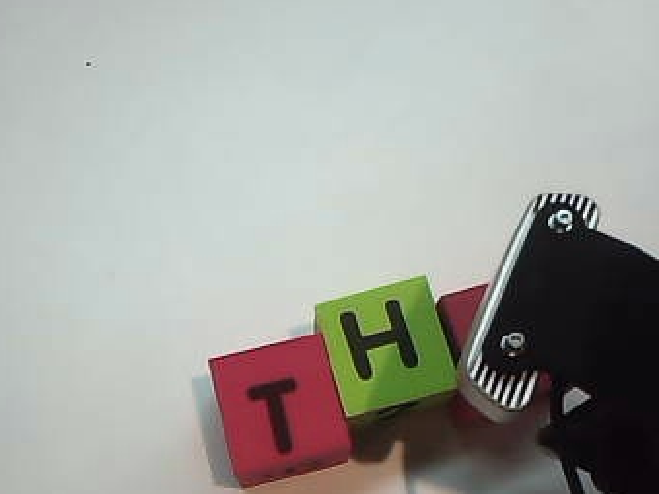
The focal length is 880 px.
<question>If I want to set a napkin beside the lime green block at [391, 360] on the side away from the red block at [278, 403], which side of the lime green block at [391, 360] is that in the image, right or left?</question>
<answer>Right.</answer>
<question>To slide the lime green block at [391, 360] away from the red block at [278, 403], which way do I push it, left or right, from the camera's view?</question>
<answer>Right.</answer>
